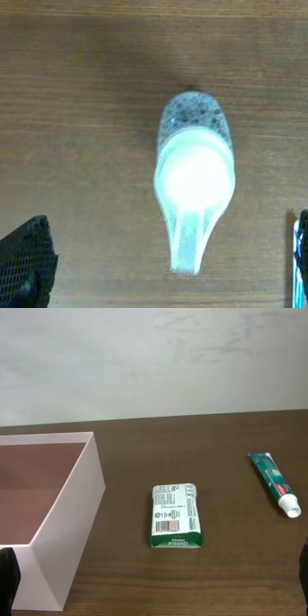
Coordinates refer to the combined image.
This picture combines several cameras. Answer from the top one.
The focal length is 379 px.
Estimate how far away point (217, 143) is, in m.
0.176
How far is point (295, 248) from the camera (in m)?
0.319
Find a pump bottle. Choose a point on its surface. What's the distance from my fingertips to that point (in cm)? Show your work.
Where the fingertips would meet: pixel (176, 234), depth ≈ 9.5 cm
Pump bottle: pixel (194, 170), depth ≈ 16.7 cm
Forward = object depth - fingertip depth = 16.7 - 9.5 = 7.2 cm
Right of the fingertips ≈ 0.7 cm
Down from the fingertips ≈ -0.3 cm
Straight-line distance = sqrt(forward^2 + right^2 + down^2) = sqrt(7.2^2 + 0.7^2 + (-0.3)^2) = 7.2 cm
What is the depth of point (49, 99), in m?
0.338
